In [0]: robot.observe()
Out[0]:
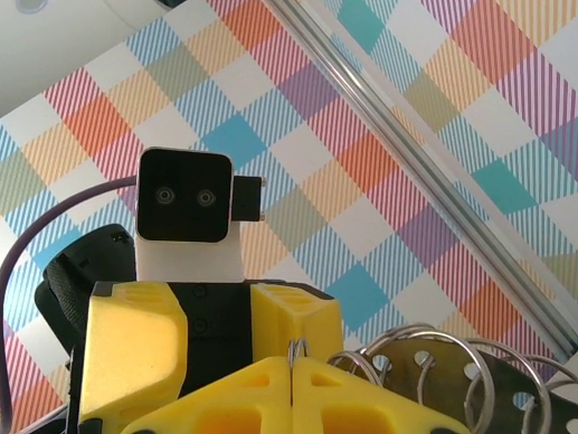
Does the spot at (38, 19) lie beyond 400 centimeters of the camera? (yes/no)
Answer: No.
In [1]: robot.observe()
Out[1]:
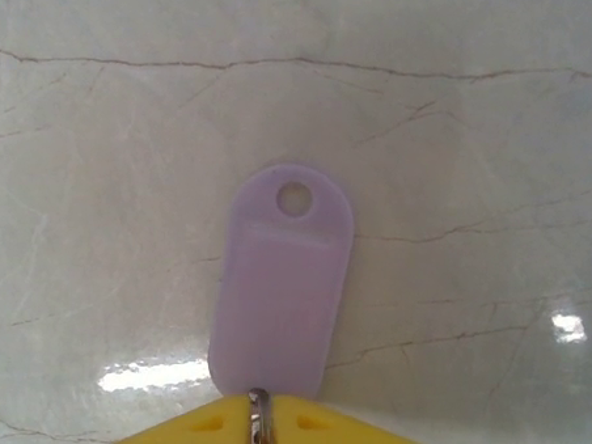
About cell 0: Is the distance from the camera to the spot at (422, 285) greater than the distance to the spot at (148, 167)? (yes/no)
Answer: Yes.
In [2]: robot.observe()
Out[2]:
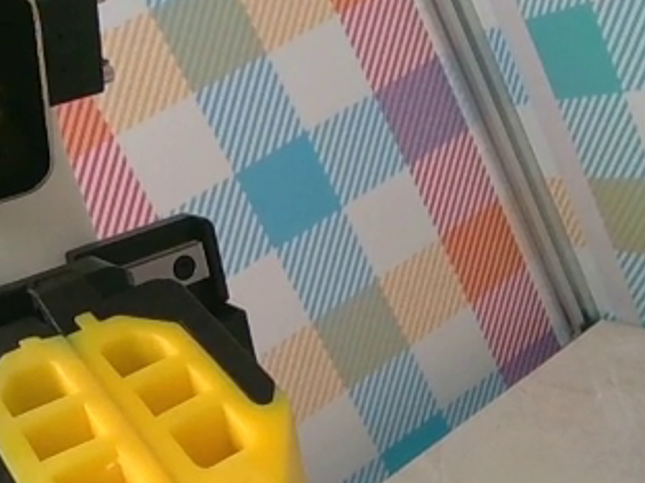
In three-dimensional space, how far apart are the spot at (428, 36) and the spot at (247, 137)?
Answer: Roughly 23 centimeters.
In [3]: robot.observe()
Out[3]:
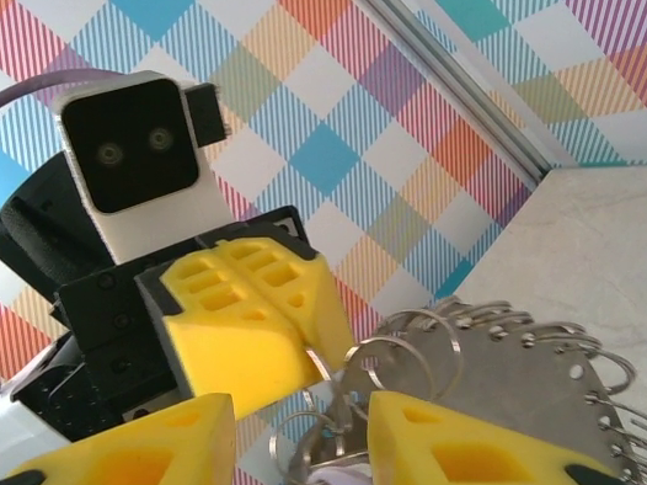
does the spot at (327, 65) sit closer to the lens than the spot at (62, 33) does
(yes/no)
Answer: No.
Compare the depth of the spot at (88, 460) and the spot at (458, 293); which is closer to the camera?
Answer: The spot at (88, 460).
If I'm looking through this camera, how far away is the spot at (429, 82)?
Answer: Roughly 82 centimeters.
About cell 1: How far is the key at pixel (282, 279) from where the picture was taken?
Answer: Roughly 9 centimeters.
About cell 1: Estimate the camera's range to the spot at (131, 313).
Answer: Roughly 10 centimeters.
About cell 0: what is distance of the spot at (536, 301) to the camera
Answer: Roughly 78 centimeters.
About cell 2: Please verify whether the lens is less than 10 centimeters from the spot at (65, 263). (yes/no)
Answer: No.
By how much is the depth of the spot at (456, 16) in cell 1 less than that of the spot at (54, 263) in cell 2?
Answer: 9 centimeters.
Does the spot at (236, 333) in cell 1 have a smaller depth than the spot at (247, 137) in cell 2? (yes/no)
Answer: Yes.
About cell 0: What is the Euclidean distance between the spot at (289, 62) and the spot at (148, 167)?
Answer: Roughly 70 centimeters.
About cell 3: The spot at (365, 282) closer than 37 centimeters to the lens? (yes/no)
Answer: No.
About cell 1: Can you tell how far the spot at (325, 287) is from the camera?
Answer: Roughly 9 centimeters.
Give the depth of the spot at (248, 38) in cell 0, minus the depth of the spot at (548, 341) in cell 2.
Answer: -15 centimeters.
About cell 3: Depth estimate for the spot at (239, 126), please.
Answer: Roughly 74 centimeters.
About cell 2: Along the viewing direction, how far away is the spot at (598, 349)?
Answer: Roughly 88 centimeters.
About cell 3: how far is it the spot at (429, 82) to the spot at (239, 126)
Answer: Roughly 33 centimeters.
